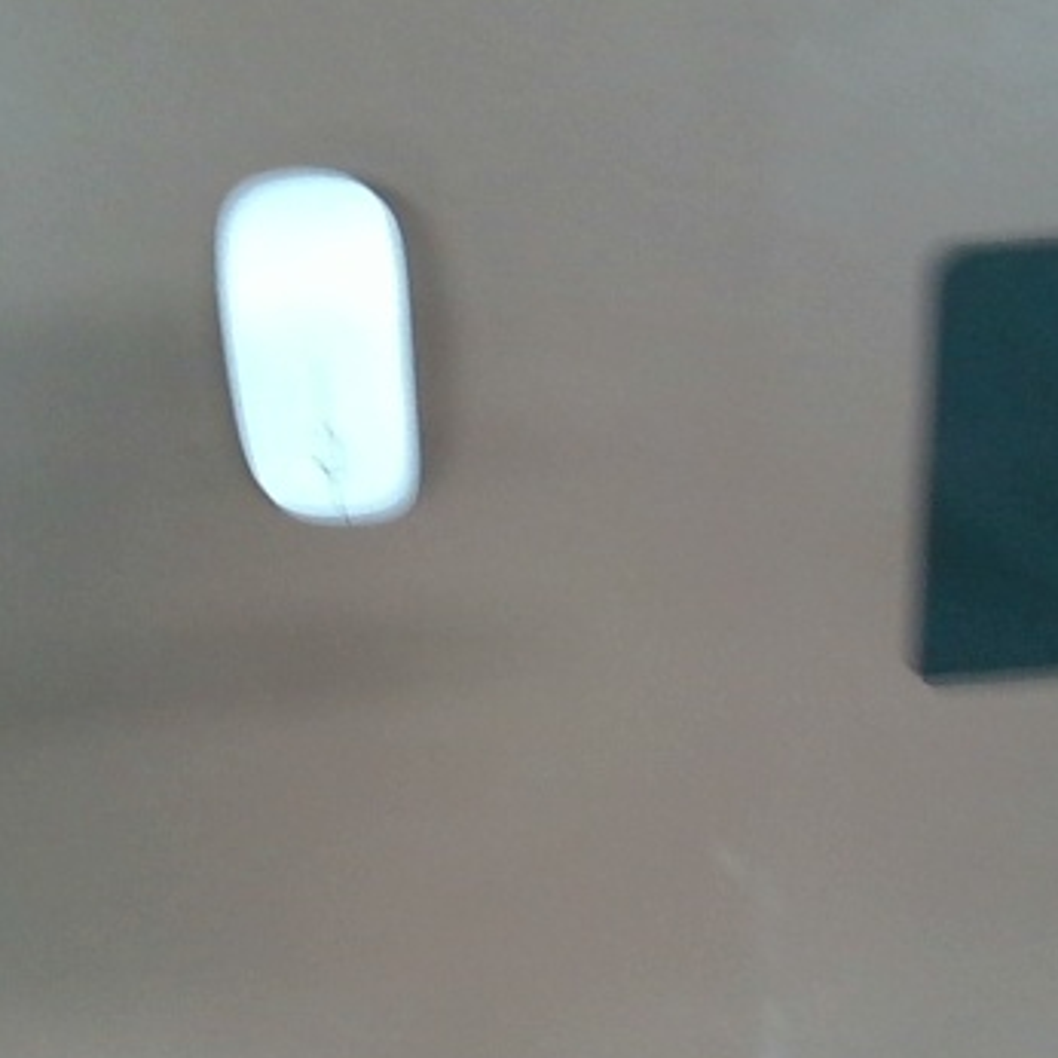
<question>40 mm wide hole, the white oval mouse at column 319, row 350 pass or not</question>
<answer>No</answer>
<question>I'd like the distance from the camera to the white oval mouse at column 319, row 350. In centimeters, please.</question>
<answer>40.1 cm</answer>
